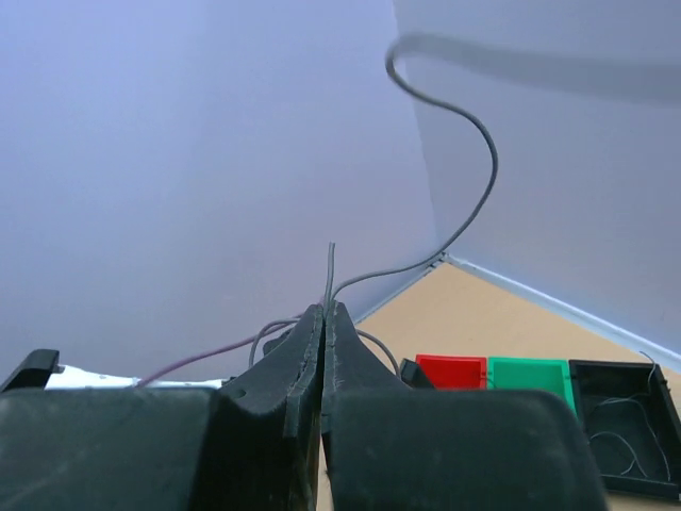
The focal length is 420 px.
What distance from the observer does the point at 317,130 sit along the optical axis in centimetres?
76.5

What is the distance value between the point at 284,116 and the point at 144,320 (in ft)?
1.397

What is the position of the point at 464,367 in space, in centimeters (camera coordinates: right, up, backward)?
(20.3, -18.2, -70.0)

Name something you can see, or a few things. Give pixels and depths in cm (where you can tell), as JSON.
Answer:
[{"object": "wall", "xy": [553, 202], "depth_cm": 74.9}, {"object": "cable", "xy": [495, 160]}]

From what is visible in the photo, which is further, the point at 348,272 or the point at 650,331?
the point at 348,272

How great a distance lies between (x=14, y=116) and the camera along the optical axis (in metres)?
0.519

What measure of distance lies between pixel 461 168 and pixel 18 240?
77.8 centimetres

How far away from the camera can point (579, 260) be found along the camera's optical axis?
2.523ft

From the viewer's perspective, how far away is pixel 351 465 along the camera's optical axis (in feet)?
0.099

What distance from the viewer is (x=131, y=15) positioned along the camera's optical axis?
54.7 cm

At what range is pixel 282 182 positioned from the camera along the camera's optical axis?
2.509 feet

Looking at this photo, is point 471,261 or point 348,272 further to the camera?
point 471,261

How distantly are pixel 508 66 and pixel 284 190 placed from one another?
1.413 ft

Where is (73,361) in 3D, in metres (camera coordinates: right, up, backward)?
(-0.435, -0.166, -0.674)

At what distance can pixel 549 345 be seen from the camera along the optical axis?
0.785 metres

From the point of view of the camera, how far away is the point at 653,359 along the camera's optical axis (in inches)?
28.01

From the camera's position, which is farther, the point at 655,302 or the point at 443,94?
the point at 443,94

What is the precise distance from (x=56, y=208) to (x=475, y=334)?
75.5 cm
